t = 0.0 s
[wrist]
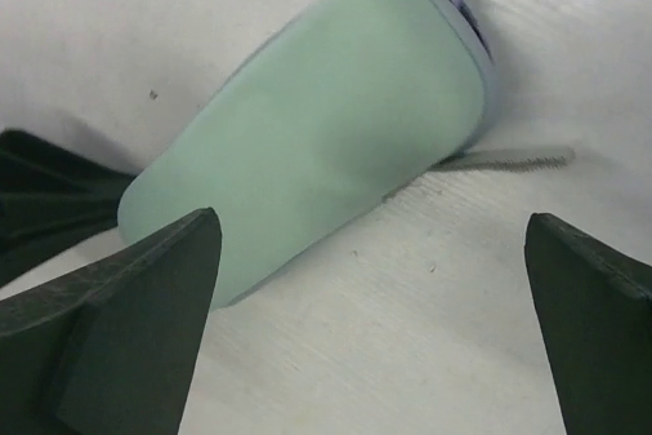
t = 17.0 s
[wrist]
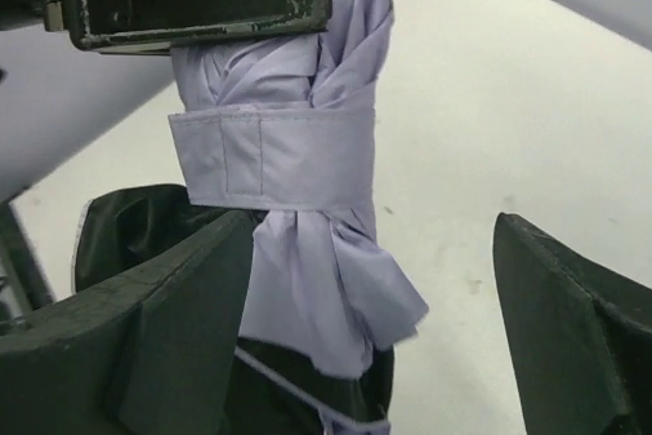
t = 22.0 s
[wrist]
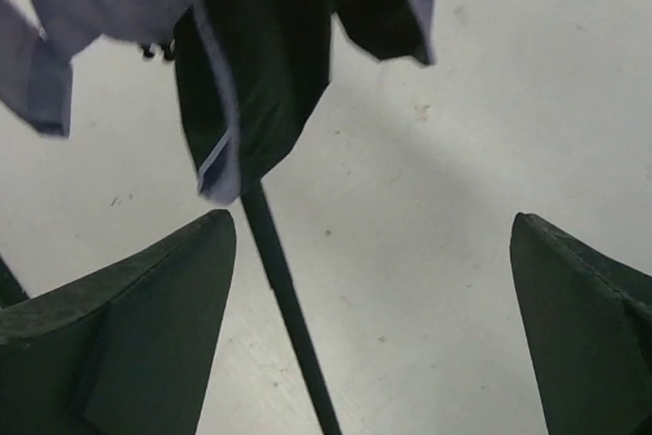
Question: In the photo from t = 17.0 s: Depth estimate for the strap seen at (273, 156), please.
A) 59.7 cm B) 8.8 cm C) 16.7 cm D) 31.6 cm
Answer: C

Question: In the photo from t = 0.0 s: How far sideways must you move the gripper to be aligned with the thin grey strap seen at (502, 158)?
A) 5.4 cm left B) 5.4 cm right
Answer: B

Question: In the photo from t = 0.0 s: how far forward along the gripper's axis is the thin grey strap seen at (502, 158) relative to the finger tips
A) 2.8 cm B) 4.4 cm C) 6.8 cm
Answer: C

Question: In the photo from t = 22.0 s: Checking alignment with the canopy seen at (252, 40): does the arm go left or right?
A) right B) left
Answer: B

